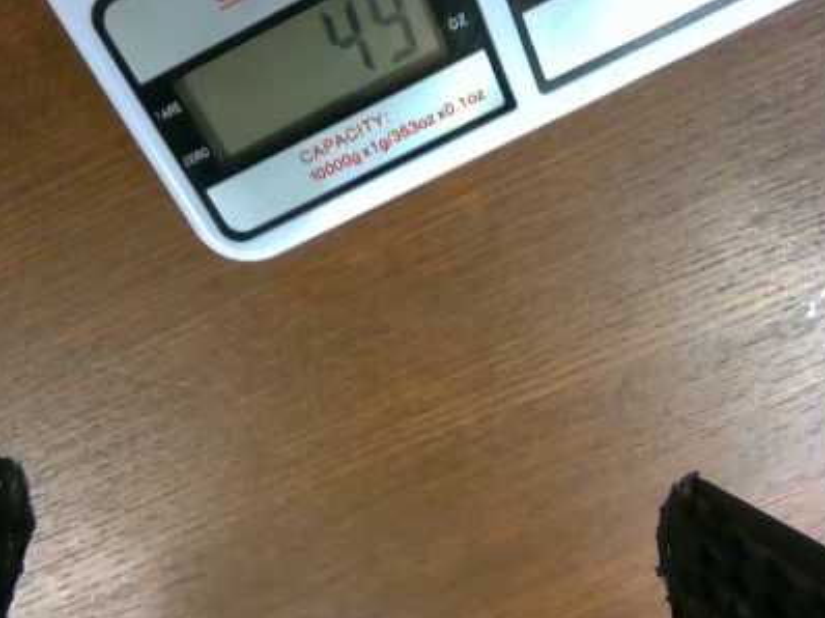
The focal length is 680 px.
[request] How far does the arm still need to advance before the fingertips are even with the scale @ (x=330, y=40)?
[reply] Approximately 2.7 inches.
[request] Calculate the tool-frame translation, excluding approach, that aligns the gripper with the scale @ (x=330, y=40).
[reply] 0.2 inches left and 2.2 inches up.
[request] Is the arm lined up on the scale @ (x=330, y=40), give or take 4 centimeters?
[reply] No.
